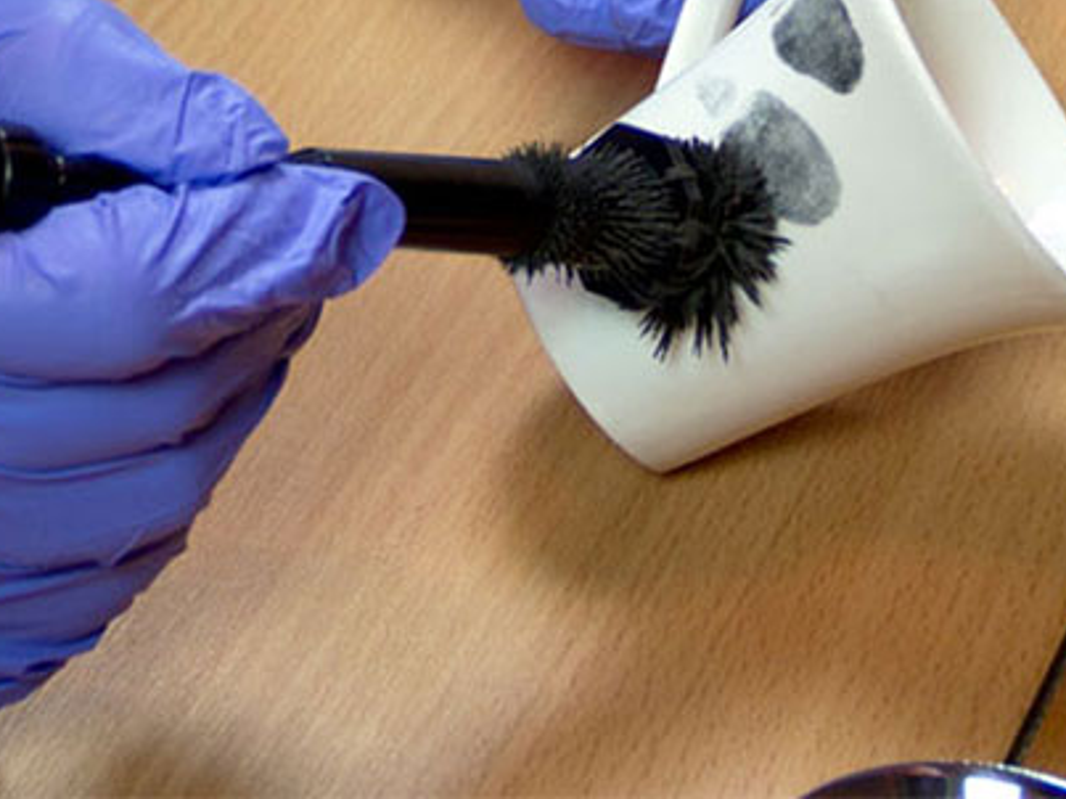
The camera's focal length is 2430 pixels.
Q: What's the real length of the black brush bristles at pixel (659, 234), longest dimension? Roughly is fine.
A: Somewhere around 2 in.
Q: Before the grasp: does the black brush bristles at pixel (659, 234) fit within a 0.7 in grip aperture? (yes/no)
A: no
